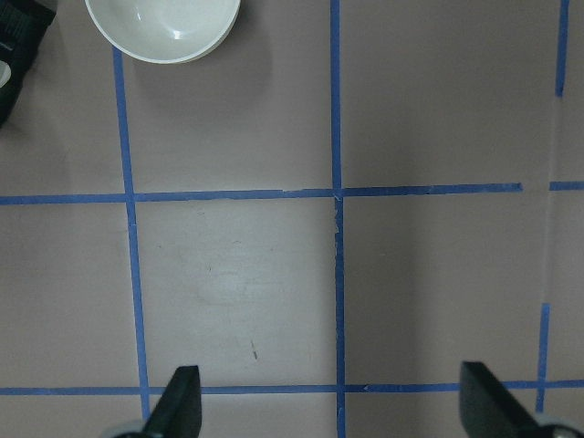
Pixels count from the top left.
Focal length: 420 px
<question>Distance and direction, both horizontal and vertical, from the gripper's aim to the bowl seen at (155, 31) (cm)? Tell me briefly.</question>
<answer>Just 16.6 cm to the left and 22.8 cm up.</answer>
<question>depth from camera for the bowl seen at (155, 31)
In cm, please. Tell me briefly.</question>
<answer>Roughly 46.0 cm.</answer>
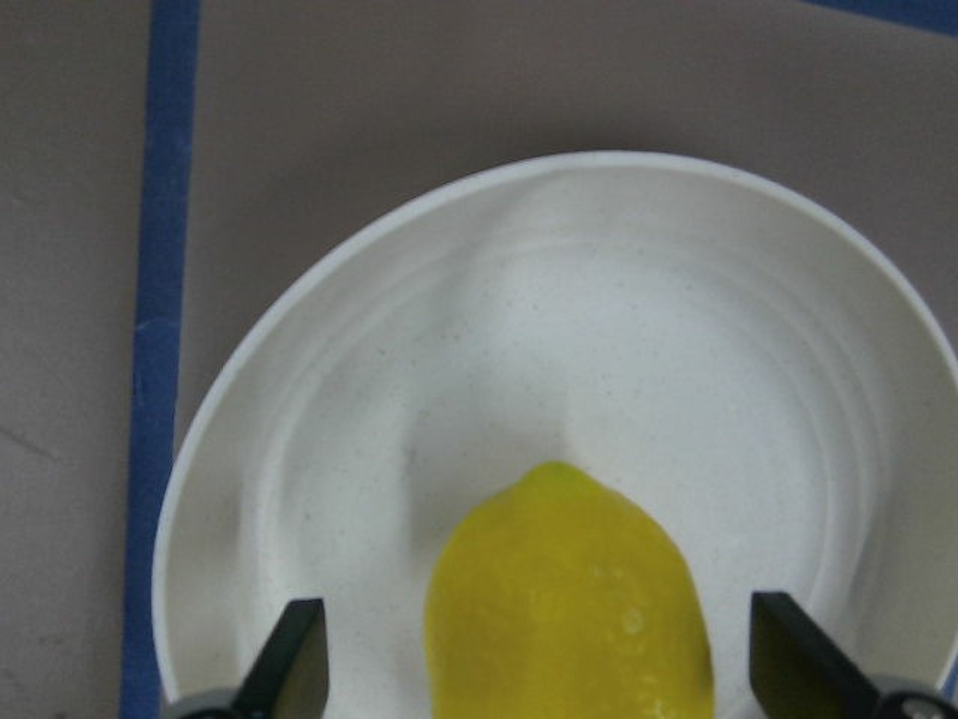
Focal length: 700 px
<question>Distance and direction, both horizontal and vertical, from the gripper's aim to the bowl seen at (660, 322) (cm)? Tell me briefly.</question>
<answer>Just 3.3 cm to the right and 6.5 cm up.</answer>
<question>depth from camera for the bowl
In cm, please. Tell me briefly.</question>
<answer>Roughly 17.4 cm.</answer>
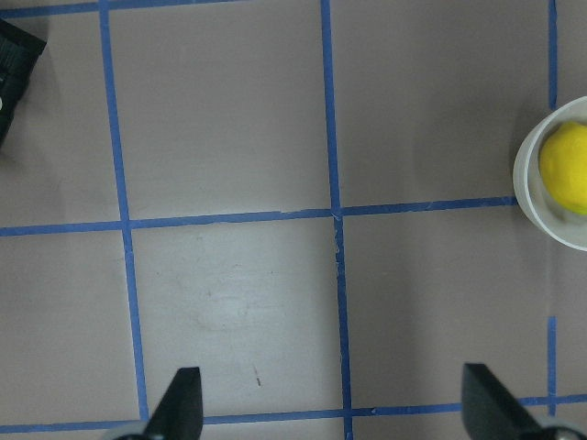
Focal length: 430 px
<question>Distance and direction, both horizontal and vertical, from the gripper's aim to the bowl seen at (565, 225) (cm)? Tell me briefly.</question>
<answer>Just 28.6 cm to the right and 1.8 cm up.</answer>
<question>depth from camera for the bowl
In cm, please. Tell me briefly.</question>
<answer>Roughly 47.4 cm.</answer>
